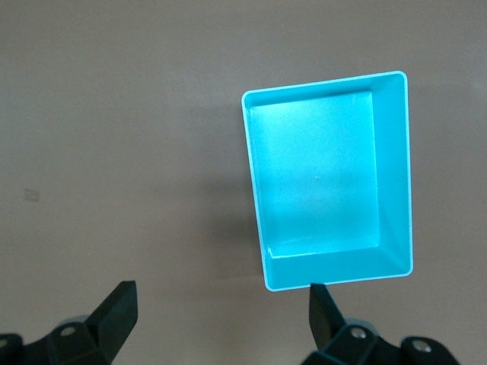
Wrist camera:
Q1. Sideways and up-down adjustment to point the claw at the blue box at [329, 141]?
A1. Right 16.6cm; up 9.3cm.

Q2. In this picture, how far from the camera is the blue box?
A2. ~53.1cm.

